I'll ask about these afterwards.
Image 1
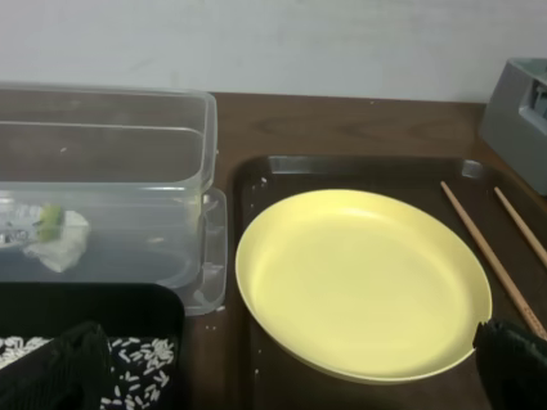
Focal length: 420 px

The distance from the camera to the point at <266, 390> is 24.8 centimeters.
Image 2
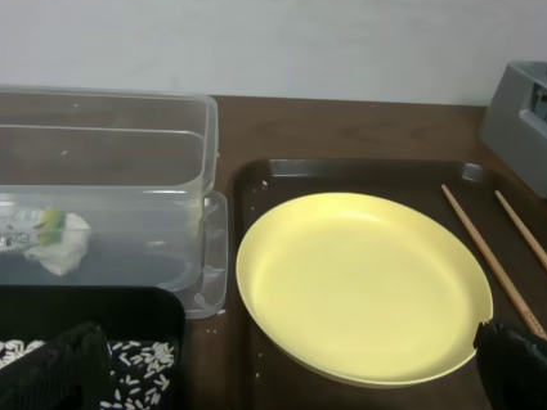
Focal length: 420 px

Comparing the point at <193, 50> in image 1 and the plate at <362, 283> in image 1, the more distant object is the point at <193, 50> in image 1.
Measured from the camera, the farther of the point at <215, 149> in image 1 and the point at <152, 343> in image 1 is the point at <215, 149> in image 1.
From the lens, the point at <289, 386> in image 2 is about 25.1 centimeters away.
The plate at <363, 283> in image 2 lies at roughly 31.9 centimeters from the camera.
